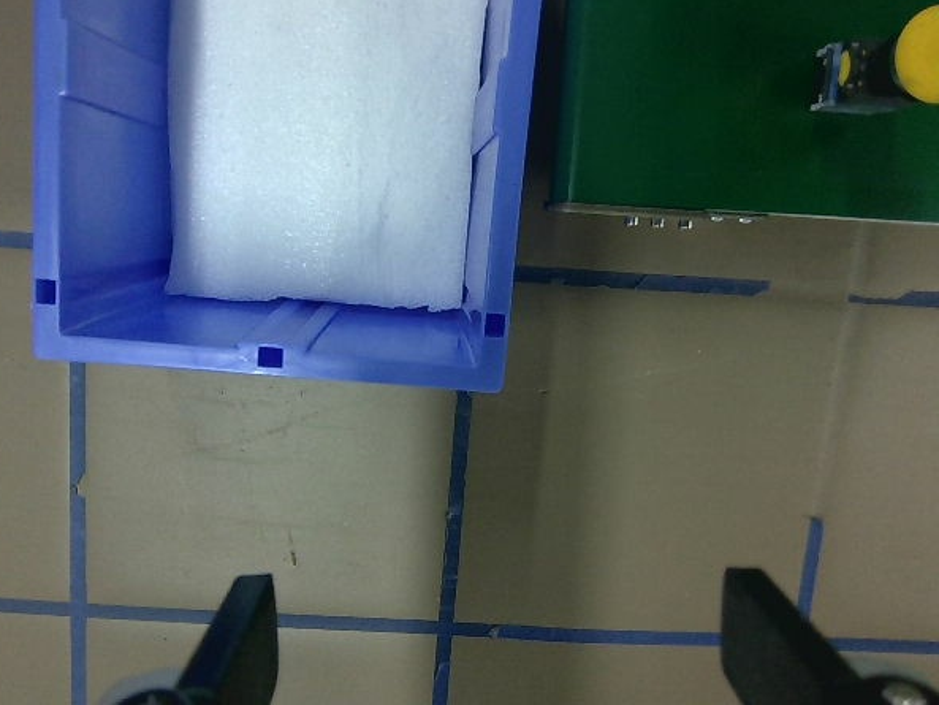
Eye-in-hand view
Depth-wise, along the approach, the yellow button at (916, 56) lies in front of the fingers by 15.6 centimeters.
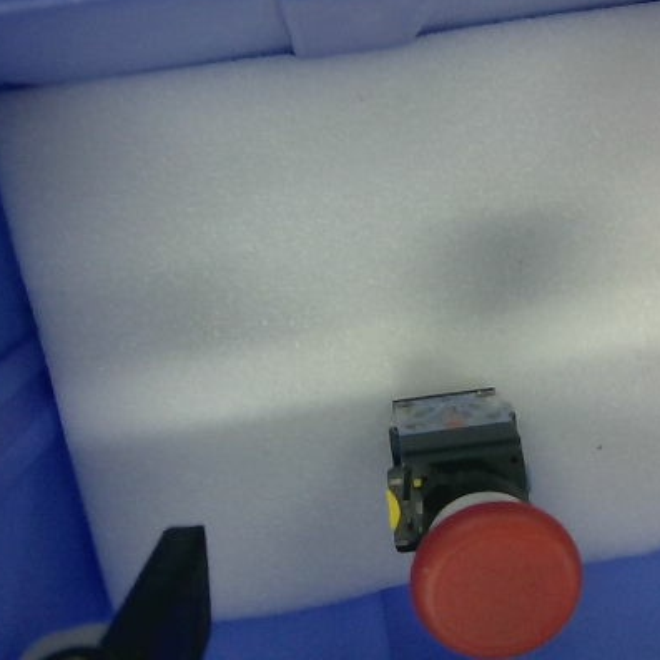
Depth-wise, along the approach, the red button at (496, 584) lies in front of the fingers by 0.8 centimeters.
